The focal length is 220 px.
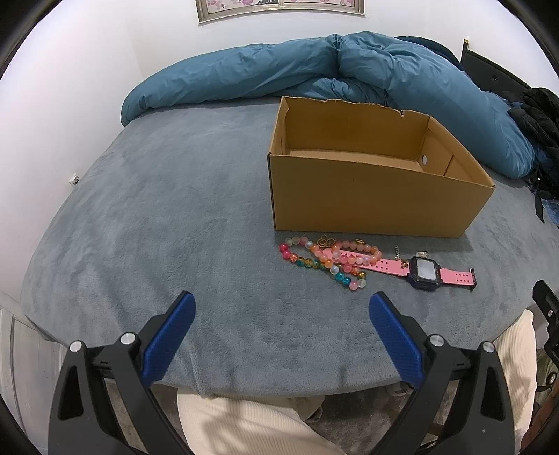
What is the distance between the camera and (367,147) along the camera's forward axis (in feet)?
1.217

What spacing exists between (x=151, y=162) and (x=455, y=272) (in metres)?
0.587

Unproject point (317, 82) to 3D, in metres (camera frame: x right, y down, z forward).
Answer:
(0.122, -0.497, 0.558)

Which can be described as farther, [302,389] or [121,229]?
[121,229]

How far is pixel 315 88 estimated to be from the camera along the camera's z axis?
1.872 ft

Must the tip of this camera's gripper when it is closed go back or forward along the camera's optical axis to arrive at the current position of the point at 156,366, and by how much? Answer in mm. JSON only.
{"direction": "back", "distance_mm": 71}

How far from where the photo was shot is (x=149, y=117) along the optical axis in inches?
23.77

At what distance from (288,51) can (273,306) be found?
682mm

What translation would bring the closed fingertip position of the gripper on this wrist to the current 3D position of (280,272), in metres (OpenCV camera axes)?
(0.001, 0.006, 0.106)

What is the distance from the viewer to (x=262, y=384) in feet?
0.556

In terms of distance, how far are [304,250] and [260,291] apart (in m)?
0.073

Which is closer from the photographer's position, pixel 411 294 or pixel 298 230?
pixel 411 294

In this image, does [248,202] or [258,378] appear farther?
[248,202]

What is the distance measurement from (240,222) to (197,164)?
0.607ft

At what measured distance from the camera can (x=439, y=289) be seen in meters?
0.206

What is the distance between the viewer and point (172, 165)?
383 mm

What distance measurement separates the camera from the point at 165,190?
33.2cm

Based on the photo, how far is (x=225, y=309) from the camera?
20.9 cm

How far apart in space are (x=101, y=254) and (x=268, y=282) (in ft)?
0.854

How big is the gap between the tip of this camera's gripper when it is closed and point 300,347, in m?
0.094

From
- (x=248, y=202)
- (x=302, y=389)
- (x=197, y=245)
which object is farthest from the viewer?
(x=248, y=202)

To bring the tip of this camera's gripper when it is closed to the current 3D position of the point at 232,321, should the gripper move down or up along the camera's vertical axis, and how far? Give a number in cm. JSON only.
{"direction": "down", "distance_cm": 5.1}

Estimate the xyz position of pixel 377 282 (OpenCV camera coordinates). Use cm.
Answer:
(11.1, 5.2, 22.1)

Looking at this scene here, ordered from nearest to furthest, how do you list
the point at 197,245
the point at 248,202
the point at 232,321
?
the point at 232,321 → the point at 197,245 → the point at 248,202

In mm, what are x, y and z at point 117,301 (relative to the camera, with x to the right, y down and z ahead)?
(-200, 81, 201)

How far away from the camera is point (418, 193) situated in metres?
0.195

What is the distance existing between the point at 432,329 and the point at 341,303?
116 millimetres
